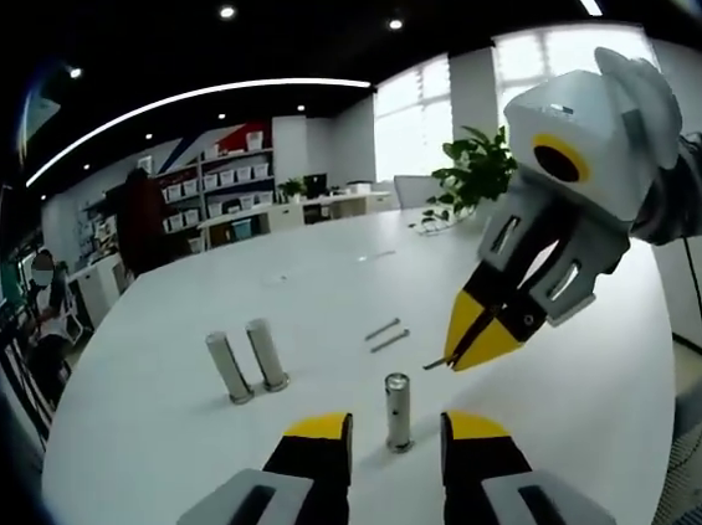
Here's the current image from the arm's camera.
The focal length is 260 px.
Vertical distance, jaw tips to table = 6 cm
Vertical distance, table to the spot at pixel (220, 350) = 6 cm
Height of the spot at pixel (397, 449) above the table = 0 cm
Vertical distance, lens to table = 16 cm
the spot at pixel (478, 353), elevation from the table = 7 cm
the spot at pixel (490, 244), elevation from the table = 12 cm
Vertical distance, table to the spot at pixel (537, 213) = 15 cm
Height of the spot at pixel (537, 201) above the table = 15 cm
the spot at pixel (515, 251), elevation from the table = 12 cm
